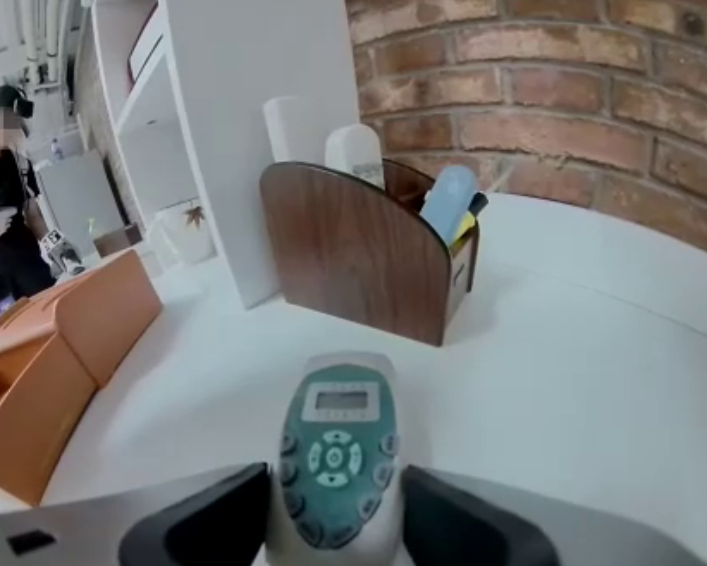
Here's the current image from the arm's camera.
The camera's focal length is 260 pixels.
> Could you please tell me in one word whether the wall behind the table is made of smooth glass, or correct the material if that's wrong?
Brick
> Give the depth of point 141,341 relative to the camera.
The image puts point 141,341 at a depth of 21.6 centimeters.
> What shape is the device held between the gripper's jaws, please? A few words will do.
Elongated with rounded ends
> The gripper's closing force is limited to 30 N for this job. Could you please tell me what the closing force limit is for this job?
The closing force limit is 30 N.
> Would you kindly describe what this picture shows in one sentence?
A gripper holds a remote control with a green face above a white surface, with a brown organizer holding more devices, an orange-tan container, a white shelf and a brick wall nearby.
